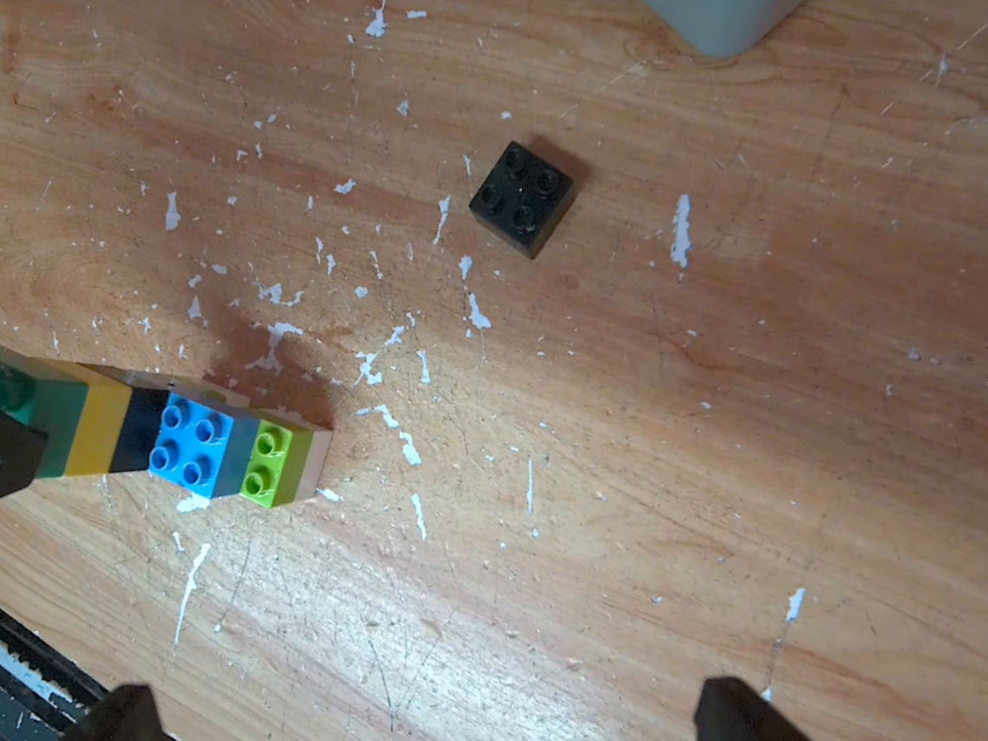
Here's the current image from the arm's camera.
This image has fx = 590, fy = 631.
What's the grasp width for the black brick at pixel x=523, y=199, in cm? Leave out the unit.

3.5

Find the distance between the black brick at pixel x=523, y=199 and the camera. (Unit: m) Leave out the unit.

0.241

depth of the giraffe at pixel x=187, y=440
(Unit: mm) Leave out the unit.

233

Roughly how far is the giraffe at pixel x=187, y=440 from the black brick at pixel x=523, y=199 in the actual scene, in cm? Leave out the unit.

16.3

